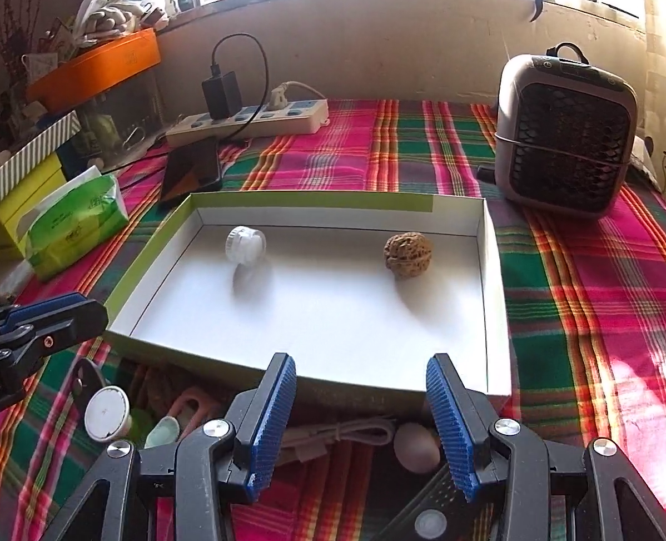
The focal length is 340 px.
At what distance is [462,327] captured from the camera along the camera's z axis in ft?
0.62

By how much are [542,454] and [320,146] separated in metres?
0.38

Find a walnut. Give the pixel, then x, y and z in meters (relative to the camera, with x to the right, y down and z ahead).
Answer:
(408, 249), at (0.045, -0.013, 0.204)

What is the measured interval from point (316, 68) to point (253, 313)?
1.543 feet

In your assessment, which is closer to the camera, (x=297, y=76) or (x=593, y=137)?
(x=593, y=137)

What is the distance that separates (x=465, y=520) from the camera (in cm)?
10.1

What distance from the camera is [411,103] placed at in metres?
0.47

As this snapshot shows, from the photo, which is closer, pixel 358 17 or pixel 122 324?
pixel 122 324

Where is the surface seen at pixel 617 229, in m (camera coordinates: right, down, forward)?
(0.257, -0.039, 0.230)

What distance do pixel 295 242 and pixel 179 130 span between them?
1.156 ft

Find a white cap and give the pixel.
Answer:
(107, 413)

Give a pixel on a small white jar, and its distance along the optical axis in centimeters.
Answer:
[244, 246], 23.5 centimeters

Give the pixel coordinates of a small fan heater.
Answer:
(563, 141)

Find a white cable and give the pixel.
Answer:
(343, 430)

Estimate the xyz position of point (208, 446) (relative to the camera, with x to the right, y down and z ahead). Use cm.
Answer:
(-3.1, 4.2, 7.1)

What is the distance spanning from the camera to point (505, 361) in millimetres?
132

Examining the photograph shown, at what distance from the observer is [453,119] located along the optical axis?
417mm

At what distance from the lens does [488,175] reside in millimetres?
296

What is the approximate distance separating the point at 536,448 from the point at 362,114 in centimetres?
47.9

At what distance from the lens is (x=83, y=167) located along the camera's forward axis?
1.630ft

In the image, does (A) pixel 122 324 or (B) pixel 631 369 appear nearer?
(B) pixel 631 369

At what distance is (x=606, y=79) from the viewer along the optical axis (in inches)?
6.28

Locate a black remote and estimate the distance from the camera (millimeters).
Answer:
(427, 525), 103 millimeters
